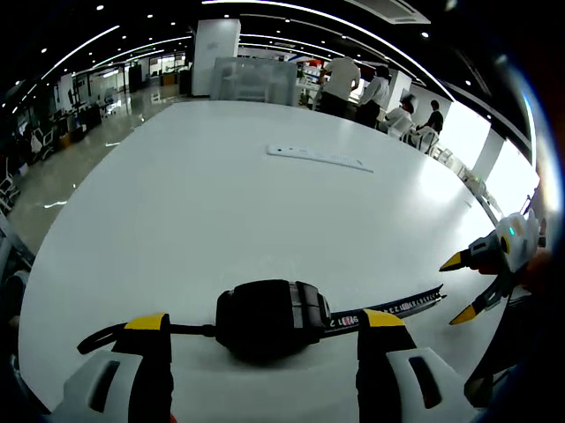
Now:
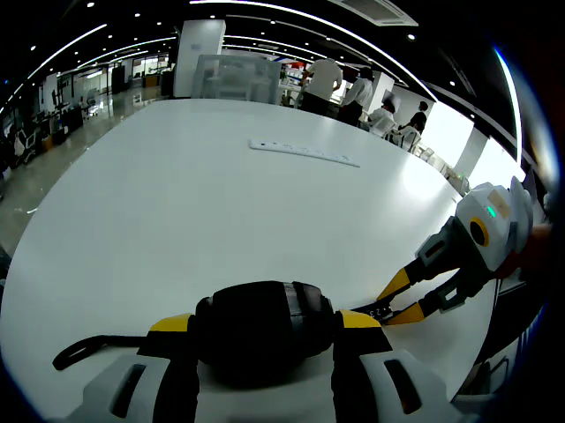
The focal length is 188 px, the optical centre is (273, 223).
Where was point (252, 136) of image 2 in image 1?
[269, 141]
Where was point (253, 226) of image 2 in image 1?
[269, 232]
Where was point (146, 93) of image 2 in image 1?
[164, 92]
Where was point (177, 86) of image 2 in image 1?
[196, 85]
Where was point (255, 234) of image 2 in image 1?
[270, 240]
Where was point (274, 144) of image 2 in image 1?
[291, 149]
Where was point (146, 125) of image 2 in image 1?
[165, 129]
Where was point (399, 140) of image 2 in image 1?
[417, 141]
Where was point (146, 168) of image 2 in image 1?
[167, 173]
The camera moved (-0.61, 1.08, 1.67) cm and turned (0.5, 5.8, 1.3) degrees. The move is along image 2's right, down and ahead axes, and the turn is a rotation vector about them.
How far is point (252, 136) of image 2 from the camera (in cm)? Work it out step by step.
Match in image 1: (269, 141)
Lens distortion: too large to triangulate
Estimated depth: about 40.3 cm
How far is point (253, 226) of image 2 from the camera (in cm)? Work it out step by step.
Match in image 1: (269, 232)
Lens distortion: small
Corrected for the turn = (269, 232) rotated by (-0.5, -5.8, -1.3) degrees = (250, 234)
Disparity in y = 234 - 226 = 8 px, too small to triangulate
Estimated depth: about 22.0 cm
